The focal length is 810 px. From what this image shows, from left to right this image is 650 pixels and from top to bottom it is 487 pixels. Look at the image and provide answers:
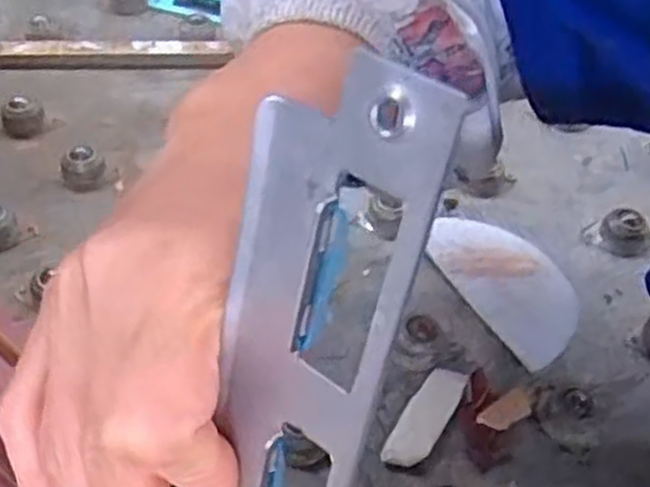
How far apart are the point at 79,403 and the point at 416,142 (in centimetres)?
10.8

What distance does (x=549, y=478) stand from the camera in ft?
1.270

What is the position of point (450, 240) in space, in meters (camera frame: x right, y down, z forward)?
(0.073, -0.001, 0.479)

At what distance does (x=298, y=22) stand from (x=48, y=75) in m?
0.370

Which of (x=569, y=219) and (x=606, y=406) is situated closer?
(x=606, y=406)

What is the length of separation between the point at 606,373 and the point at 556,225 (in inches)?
4.44

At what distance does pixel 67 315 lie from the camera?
198 mm

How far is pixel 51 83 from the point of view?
587 millimetres

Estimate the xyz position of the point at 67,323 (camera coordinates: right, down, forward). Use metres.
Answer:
(-0.063, 0.020, 0.198)

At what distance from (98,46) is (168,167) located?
0.415m

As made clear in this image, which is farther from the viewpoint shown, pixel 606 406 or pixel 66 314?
pixel 606 406

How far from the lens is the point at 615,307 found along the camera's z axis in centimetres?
46.7

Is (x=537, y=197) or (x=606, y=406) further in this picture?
(x=537, y=197)

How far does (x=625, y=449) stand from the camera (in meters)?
0.401

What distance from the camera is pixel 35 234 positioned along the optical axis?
18.96 inches

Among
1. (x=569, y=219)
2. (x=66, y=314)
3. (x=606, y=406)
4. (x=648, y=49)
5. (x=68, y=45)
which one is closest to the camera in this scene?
(x=66, y=314)

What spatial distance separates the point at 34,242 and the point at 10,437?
0.966 ft

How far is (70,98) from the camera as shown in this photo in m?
0.579

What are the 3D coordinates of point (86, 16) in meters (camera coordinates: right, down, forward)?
(-0.184, -0.173, 0.645)

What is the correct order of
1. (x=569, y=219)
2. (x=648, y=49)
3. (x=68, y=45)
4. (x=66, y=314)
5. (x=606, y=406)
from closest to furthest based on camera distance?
1. (x=66, y=314)
2. (x=648, y=49)
3. (x=606, y=406)
4. (x=569, y=219)
5. (x=68, y=45)

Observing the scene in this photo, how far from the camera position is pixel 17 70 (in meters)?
0.590

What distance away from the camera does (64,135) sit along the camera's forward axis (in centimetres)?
54.4

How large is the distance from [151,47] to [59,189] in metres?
0.147
